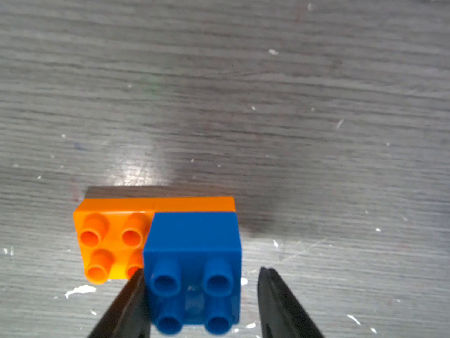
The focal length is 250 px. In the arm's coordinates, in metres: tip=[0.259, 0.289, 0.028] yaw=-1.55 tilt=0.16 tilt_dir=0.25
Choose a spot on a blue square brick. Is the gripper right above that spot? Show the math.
Blue square brick: at (194, 242)
Going straight down, the gripper lands at: (216, 279)
Error right in the picture: about -0.007 m
Error up in the picture: about 0.022 m
Picture right, in the arm's axes = (cos(yaw), sin(yaw)) = (cos(-1.55), sin(-1.55)) = (0.021, -1.000)
Picture up, in the arm's axes = (-sin(yaw), cos(yaw)) = (1.000, 0.021)
Move = error right * picture right + error up * picture up = -0.007 * (0.021, -1.000) + 0.022 * (1.000, 0.021) = (0.022, 0.007) m
New position = tip + move = (0.259, 0.289) + (0.022, 0.007) = (0.281, 0.296) m
Distance to move = sqrt(0.022^2 + 0.007^2) = 0.023 m
Lined up (within 0.02 m)? 0.023 >= 0.02, so no
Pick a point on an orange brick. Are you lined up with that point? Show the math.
Orange brick: at (106, 237)
Going straight down, the gripper lands at: (216, 279)
Error right in the picture: about -0.044 m
Error up in the picture: about 0.012 m
Picture right, in the arm's axes = (cos(yaw), sin(yaw)) = (cos(-1.55), sin(-1.55)) = (0.021, -1.000)
Picture up, in the arm's axes = (-sin(yaw), cos(yaw)) = (1.000, 0.021)
Move = error right * picture right + error up * picture up = -0.044 * (0.021, -1.000) + 0.012 * (1.000, 0.021) = (0.011, 0.044) m
New position = tip + move = (0.259, 0.289) + (0.011, 0.044) = (0.270, 0.333) m
Distance to move = sqrt(0.011^2 + 0.044^2) = 0.045 m
Lined up (within 0.02 m)? 0.045 >= 0.02, so no
